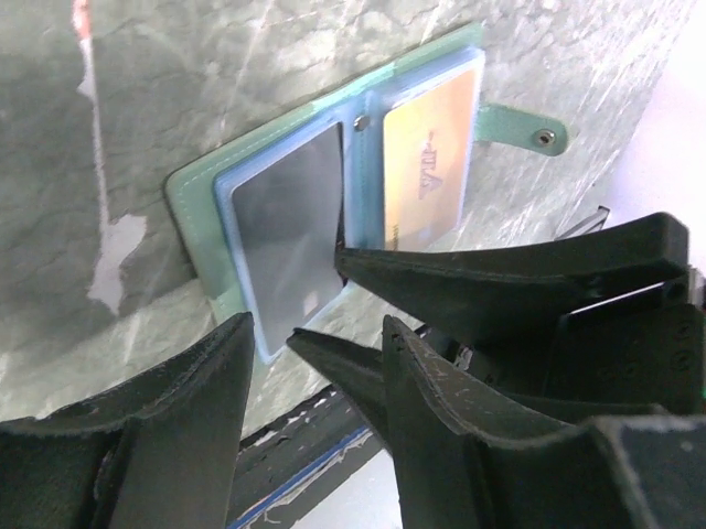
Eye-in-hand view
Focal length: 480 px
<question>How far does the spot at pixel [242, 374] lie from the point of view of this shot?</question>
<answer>13.0 centimeters from the camera.</answer>
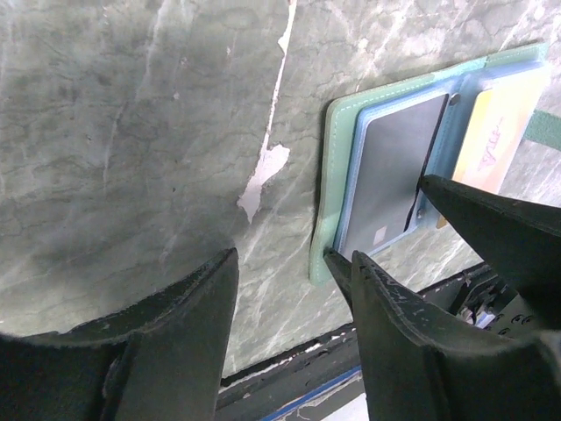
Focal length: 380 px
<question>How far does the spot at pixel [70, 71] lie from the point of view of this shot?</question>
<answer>9.2 centimeters from the camera.</answer>
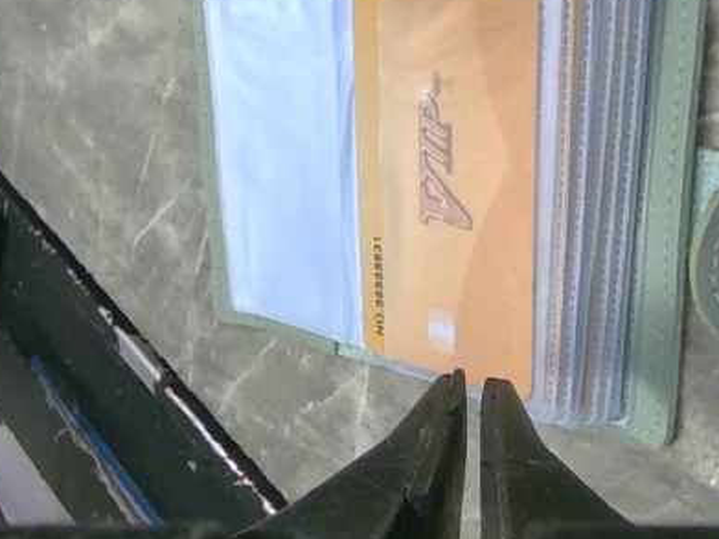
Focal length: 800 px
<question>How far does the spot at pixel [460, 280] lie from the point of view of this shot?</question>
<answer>17.4 centimeters from the camera.</answer>
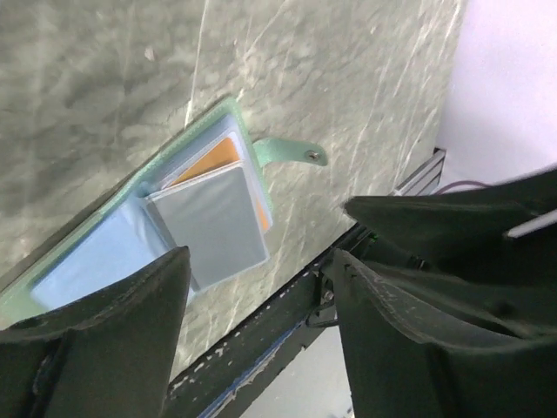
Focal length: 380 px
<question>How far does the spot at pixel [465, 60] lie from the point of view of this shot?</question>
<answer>57.0 centimeters from the camera.</answer>
